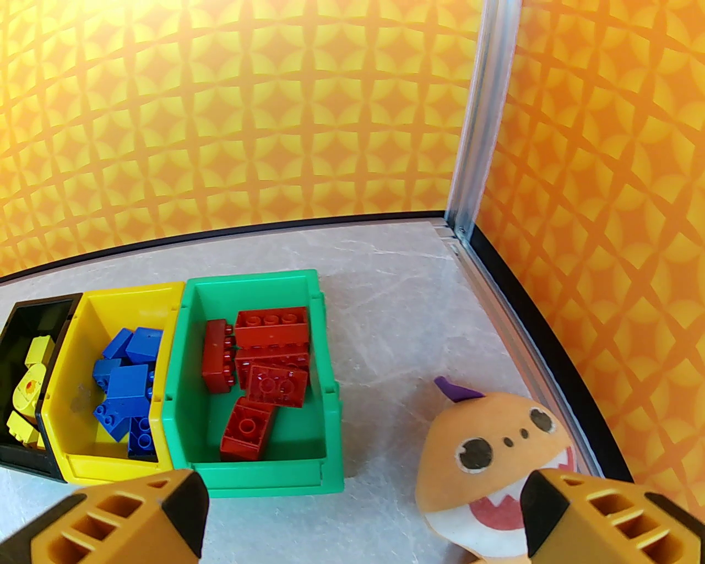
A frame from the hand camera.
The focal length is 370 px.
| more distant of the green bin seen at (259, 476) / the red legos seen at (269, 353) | red legos |
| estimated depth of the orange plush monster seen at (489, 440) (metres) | 0.21 |
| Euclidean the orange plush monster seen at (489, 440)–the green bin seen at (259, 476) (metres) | 0.15 |
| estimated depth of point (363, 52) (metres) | 0.38 |
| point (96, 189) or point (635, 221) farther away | point (96, 189) |
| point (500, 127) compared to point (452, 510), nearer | point (452, 510) |
